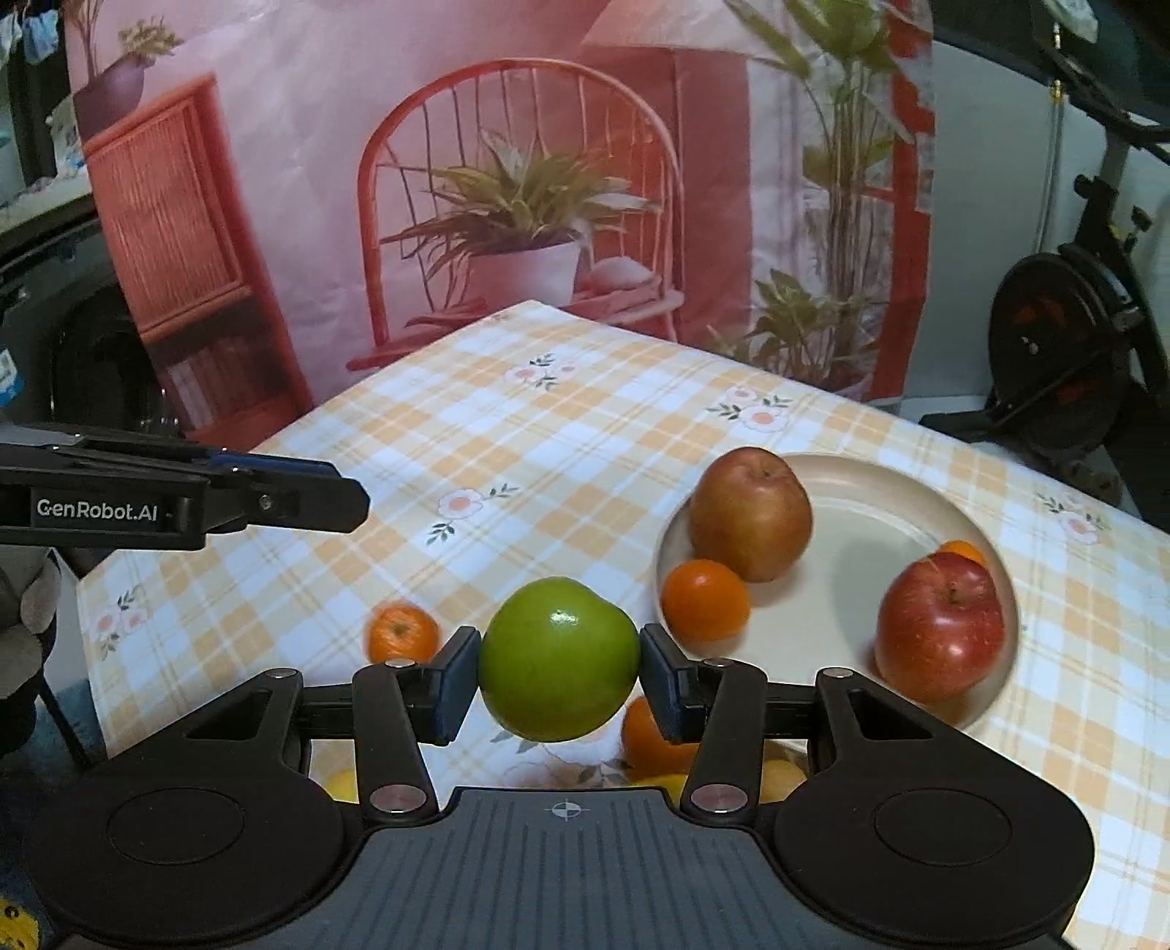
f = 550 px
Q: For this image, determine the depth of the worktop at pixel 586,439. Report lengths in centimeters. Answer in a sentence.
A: From the viewpoint of this photo, the worktop at pixel 586,439 is 39.3 cm away.
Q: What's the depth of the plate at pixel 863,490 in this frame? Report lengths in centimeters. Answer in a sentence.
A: The image puts the plate at pixel 863,490 at a depth of 29.2 cm.
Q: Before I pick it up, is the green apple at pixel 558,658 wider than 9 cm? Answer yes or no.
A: no
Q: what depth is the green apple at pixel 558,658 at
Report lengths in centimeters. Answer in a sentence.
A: In camera coordinates, the green apple at pixel 558,658 has a depth of 12.0 cm.
